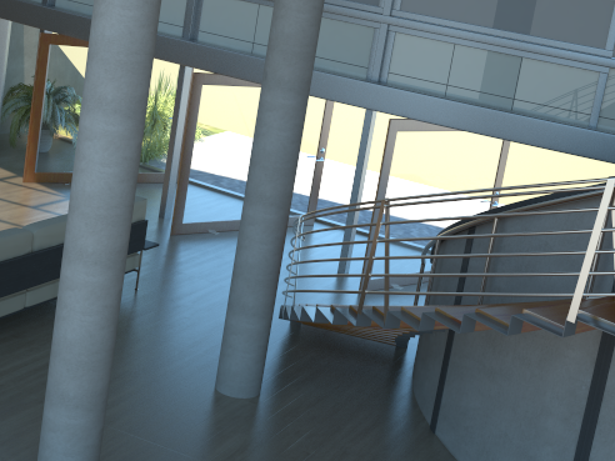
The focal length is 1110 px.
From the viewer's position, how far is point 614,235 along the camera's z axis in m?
5.69

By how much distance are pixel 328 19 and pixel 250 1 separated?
40.8 inches

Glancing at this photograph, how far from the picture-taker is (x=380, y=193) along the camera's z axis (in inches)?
475

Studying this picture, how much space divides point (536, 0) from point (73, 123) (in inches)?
254

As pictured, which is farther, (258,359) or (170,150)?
(170,150)

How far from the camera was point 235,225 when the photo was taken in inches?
549

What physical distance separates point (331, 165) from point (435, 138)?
6501 millimetres

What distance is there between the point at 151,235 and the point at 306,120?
8.39ft

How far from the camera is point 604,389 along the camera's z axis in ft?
23.8

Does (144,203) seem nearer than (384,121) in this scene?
Yes

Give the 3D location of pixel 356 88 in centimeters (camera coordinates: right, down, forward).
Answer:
(55, -158, 1219)

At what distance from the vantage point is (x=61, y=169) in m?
14.8

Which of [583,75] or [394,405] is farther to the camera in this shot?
[583,75]

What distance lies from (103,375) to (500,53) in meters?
6.52

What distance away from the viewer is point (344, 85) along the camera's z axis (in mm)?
12254

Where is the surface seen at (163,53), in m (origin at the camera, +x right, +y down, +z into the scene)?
(-1.74, -2.14, 13.33)

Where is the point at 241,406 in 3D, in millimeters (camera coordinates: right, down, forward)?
(-521, 1402, 8978)

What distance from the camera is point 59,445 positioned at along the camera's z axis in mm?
6943

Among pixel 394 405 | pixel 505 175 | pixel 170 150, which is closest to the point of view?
pixel 394 405

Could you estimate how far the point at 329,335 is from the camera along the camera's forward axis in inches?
428

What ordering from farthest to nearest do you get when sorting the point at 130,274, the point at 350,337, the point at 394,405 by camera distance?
the point at 130,274
the point at 350,337
the point at 394,405

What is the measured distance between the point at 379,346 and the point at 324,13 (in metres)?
4.02

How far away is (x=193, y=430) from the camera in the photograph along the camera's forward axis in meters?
8.44
